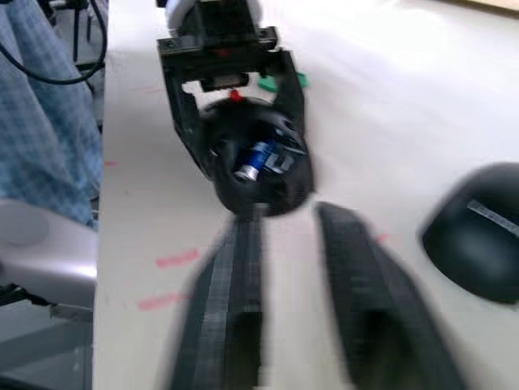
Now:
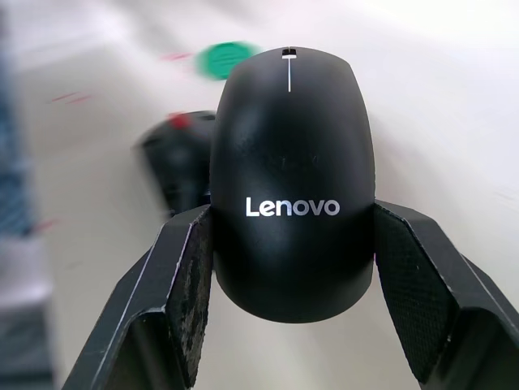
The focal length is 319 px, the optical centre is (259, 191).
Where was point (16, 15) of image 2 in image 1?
[114, 40]
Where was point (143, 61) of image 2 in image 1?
hidden
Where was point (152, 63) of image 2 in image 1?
hidden
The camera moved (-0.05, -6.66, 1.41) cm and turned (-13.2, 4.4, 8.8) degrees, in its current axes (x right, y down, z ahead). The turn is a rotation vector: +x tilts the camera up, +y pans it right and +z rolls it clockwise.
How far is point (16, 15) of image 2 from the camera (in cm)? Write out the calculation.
In image 1: (114, 40)
Lens distortion: small
Corrected for the turn = (114, 40) rotated by (13.2, -4.4, -8.8) degrees = (26, -40)
Shift in y = -40 - 15 = -55 px
Pixels from centre = -40 - 191 = -231 px
Depth = (focal length * move down - pixels from centre * move ahead) / shift = (319 * (-6.66) - (-231) * 1.41) / (-55) = (-2124.54 - (-325.71)) / (-55) = -1798.83 / (-55) = 32.7 cm
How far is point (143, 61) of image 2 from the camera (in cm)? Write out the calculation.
In image 1: hidden, so can't triangulate
Depth ~ 26.6 cm
